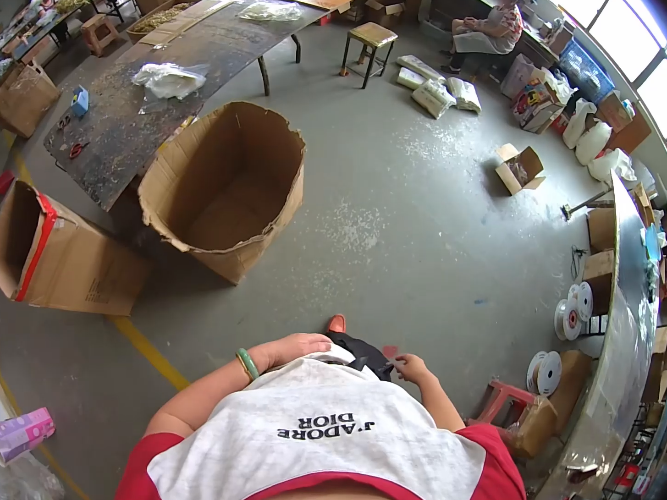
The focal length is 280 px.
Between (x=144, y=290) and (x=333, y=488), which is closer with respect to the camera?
(x=333, y=488)

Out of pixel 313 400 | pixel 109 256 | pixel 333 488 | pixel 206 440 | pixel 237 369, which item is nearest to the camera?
pixel 333 488

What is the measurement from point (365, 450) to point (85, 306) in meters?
1.24

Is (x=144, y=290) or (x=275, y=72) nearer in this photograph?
(x=144, y=290)

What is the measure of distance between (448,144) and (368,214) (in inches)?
32.98

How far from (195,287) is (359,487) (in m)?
1.37

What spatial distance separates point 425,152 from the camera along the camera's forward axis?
1733 millimetres

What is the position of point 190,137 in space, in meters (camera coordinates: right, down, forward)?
(-0.561, -0.468, 0.971)

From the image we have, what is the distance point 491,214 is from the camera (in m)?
1.67

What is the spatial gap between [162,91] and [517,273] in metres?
2.19

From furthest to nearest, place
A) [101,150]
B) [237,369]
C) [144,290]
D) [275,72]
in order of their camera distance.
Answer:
1. [275,72]
2. [144,290]
3. [101,150]
4. [237,369]

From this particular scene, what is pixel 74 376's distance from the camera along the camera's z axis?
3.339 feet

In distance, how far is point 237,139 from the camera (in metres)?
1.14

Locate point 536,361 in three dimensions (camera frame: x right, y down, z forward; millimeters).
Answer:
(1350, 685, 1372)

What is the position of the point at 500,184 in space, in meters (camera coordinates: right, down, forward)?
(1.202, -0.464, 1.719)

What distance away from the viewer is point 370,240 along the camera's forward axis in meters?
1.51

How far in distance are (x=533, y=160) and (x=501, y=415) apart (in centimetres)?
177.6

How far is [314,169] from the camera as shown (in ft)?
5.23

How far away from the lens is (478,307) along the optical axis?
1466 mm

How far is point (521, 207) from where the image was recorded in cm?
171.9

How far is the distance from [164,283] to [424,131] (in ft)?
6.22

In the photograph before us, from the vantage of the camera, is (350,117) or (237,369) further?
(350,117)

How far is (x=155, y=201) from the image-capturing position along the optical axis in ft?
3.21
